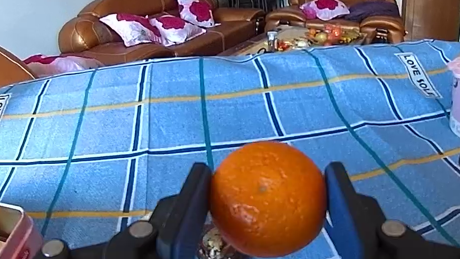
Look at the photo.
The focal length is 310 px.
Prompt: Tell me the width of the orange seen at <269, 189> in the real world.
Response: about 4.3 cm

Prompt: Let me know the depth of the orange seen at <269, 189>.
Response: about 10.2 cm

